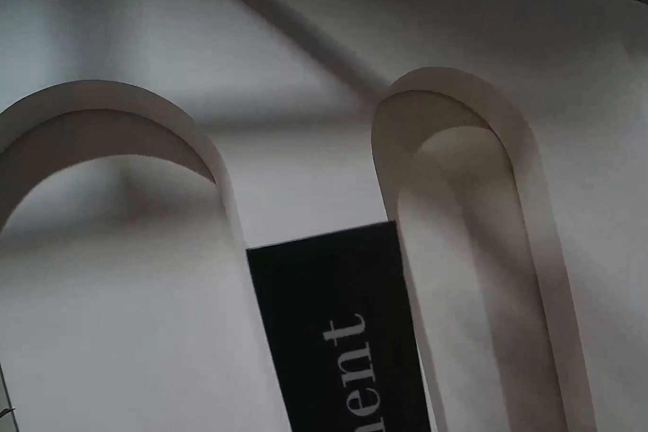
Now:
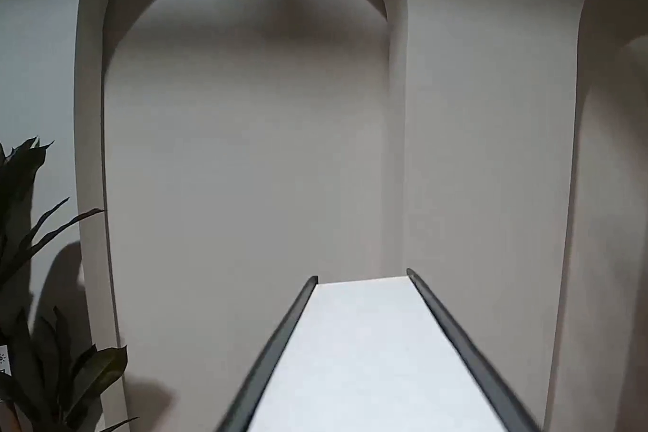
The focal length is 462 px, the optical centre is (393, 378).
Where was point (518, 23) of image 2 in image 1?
[323, 163]
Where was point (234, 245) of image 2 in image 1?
[133, 406]
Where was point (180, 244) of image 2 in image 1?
[84, 418]
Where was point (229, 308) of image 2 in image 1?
out of view
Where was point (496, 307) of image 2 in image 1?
hidden
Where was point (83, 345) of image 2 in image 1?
out of view
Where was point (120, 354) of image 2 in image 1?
out of view
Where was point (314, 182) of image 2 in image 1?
[191, 333]
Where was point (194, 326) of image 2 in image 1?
out of view
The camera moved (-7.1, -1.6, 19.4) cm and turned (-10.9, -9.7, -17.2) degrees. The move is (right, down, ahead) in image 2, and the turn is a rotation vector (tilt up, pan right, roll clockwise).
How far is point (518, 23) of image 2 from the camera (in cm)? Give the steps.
Same point in image 1: (323, 163)
Lens distortion: too large to triangulate
Depth ~ 111.6 cm
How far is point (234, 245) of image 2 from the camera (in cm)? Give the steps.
Same point in image 1: (133, 406)
Lens distortion: too large to triangulate
Depth ~ 130.0 cm
